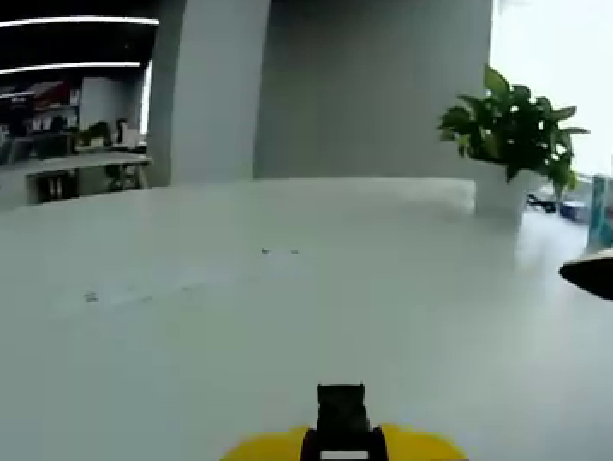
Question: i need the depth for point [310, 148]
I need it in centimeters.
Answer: 348.0

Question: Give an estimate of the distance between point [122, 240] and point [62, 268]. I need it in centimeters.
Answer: 10.6

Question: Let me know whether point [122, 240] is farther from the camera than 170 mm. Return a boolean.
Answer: True

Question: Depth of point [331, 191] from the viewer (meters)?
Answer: 0.919

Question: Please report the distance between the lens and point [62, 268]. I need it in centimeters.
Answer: 31.2

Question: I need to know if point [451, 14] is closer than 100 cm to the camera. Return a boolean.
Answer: False

